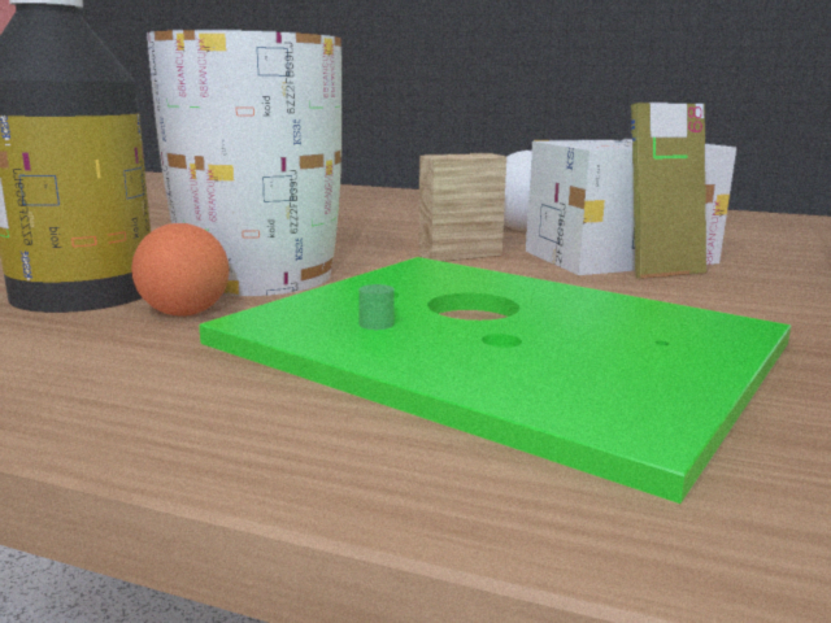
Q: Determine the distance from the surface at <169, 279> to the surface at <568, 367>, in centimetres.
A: 17 centimetres.
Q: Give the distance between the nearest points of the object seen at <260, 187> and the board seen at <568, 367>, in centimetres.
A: 2 centimetres.
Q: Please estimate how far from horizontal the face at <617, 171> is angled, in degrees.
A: 90°.
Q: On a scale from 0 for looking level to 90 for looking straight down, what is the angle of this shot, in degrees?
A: 18°.
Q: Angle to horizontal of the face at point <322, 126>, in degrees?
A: 89°.
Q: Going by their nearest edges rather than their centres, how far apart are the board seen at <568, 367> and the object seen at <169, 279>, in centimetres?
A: 2 centimetres.
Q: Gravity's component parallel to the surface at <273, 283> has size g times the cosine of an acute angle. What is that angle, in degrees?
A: 9°.
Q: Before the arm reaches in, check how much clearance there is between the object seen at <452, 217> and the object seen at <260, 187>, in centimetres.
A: 6 centimetres.
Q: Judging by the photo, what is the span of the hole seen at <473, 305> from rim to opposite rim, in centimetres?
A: 4 centimetres.
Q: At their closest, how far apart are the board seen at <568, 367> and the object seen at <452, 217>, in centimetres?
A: 2 centimetres.
